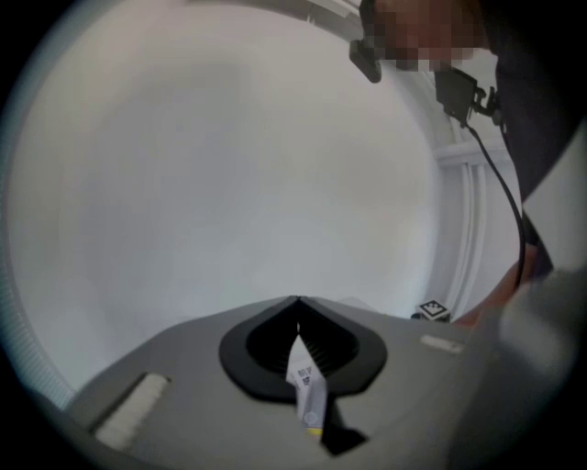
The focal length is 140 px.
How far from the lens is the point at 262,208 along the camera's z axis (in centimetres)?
42.1

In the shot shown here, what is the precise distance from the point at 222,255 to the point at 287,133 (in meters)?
0.455

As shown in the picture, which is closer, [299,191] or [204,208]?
[204,208]

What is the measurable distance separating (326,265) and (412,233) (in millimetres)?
677

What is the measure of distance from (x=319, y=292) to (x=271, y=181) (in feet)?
1.521

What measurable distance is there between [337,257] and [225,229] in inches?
16.79

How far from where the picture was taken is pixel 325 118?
0.456 metres

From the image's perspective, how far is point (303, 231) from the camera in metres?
0.478

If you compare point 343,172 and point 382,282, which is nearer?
point 343,172

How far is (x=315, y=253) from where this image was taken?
508mm

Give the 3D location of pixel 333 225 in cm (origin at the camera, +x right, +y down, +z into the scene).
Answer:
(14.5, -2.3, 51.8)

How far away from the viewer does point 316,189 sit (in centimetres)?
47.7

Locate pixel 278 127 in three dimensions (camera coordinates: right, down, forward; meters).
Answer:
(-0.058, -0.354, 0.402)

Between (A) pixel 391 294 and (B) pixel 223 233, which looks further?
(A) pixel 391 294

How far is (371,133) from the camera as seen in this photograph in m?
0.541

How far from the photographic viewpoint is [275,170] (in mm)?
419

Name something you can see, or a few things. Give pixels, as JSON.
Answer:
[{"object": "black cable", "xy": [500, 174]}]

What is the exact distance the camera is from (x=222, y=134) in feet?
1.132
